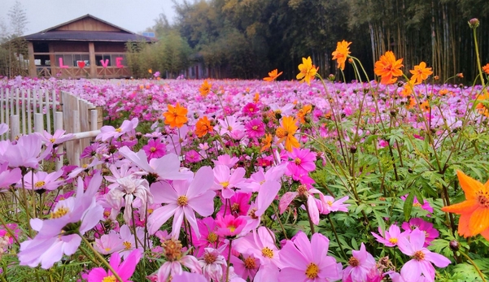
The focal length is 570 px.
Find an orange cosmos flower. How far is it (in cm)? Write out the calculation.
Pixel: (287, 133)
Opposite edges: (285, 116), (290, 151)
Size in the image = sqrt((290 - 285)^2 + (151 - 116)^2) = 35 px
Physical size: about 4.7 cm
Depth = focal length * physical size / size in the image = 570 * 4.7 / 35 = 76.5 cm
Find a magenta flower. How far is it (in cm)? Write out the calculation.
Pixel: (182, 201)
Opposite edges: (148, 225), (212, 180)
Size in the image = sqrt((212 - 148)^2 + (225 - 180)^2) = 78 px
Physical size: about 7.7 cm
Depth = focal length * physical size / size in the image = 570 * 7.7 / 78 = 56.3 cm
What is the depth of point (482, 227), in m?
0.485
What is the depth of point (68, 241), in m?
0.466
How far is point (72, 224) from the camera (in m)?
0.467
